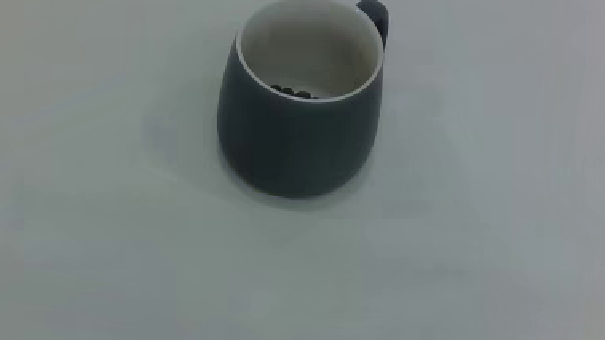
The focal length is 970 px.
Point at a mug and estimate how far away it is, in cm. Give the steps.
Pixel: (304, 72)
Endpoints: (223, 88), (379, 102)
Size in pixels = √((379 − 223)² + (102 − 88)²) = 157 px
True size ≈ 8.6 cm
Distance from the camera = focal length × true size / size in pixels = 970 × 8.6 / 157 = 53.1 cm
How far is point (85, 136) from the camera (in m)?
0.583
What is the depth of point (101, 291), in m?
0.528
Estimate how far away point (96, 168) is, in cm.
57.1
